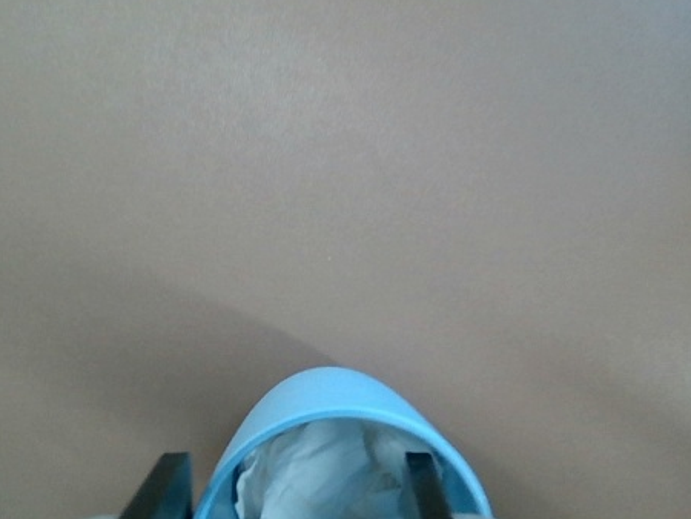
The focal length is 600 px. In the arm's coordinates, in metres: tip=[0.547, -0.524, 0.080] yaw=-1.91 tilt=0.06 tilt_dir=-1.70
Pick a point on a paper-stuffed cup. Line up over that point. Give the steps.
Paper-stuffed cup: pixel (330, 504)
Spot straight below the gripper: (296, 454)
Gap right in the picture ≈ 0.010 m
Gap up in the picture ≈ -0.017 m
Picture right, in the arm's axes = (cos(yaw), sin(yaw)) = (cos(-1.91), sin(-1.91)) = (-0.333, -0.943)
Picture up, in the arm's axes = (-sin(yaw), cos(yaw)) = (0.943, -0.333)
Move = gap right * picture right + gap up * picture up = 0.010 * (-0.333, -0.943) + (-0.017) * (0.943, -0.333) = (-0.019, -0.004) m
New position = tip + move = (0.547, -0.524) + (-0.019, -0.004) = (0.528, -0.528) m
Length of the move = sqrt((-0.019)^2 + (-0.004)^2) = 0.019 m
Already lined up (within 0.02 m)? 0.019 < 0.02, so yes
